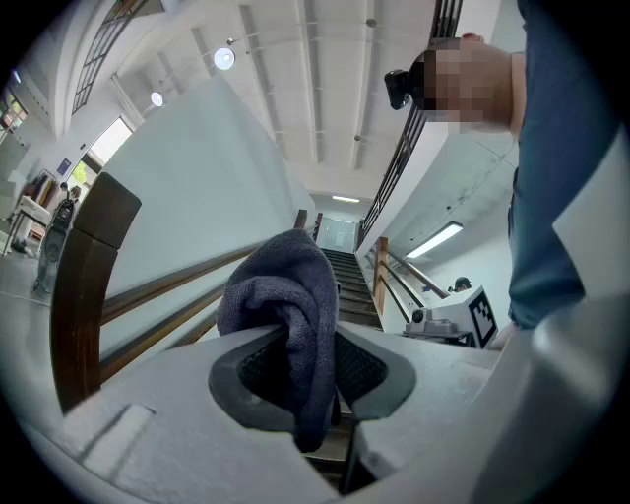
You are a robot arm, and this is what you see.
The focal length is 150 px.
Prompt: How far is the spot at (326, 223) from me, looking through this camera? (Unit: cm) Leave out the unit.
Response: 667.7

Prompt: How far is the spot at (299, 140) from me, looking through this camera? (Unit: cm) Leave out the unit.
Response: 469.3

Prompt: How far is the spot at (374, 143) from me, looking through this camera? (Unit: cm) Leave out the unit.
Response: 418.2

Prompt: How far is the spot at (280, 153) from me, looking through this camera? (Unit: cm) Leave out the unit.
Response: 134.6

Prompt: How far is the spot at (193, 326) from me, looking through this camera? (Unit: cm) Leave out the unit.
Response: 65.9

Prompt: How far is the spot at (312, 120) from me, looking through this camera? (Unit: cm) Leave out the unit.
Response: 390.1

